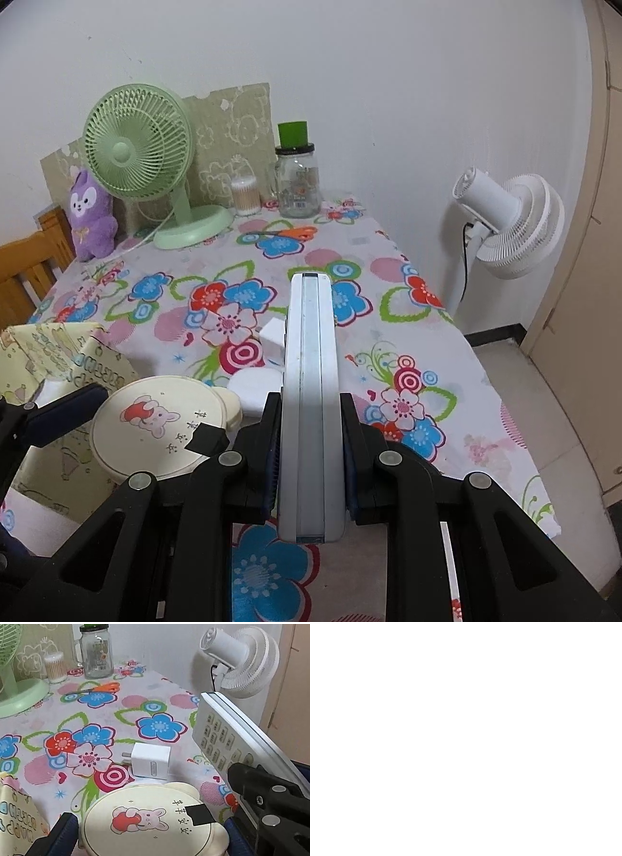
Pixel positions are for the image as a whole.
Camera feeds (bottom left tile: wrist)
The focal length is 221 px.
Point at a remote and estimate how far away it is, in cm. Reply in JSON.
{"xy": [222, 736], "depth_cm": 14.5}
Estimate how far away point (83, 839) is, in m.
0.105
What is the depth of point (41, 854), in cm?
7.7
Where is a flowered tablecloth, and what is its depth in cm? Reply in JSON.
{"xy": [83, 707], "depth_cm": 42.2}
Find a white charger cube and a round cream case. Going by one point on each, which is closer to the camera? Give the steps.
White charger cube: pixel (151, 759), depth ~ 26.0 cm
Round cream case: pixel (147, 830), depth ~ 11.1 cm
Depths: 11.1 < 26.0
Closer to the camera: round cream case
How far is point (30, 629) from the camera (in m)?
0.463
